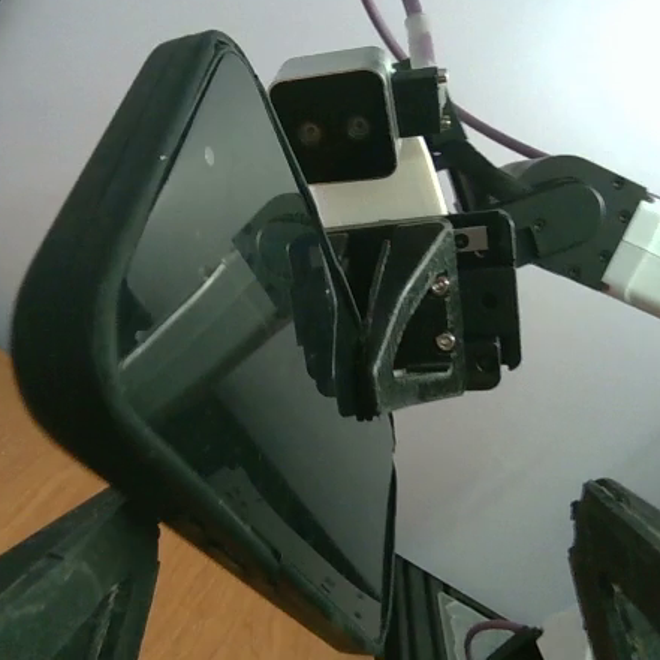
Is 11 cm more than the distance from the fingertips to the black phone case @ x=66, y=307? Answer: Yep
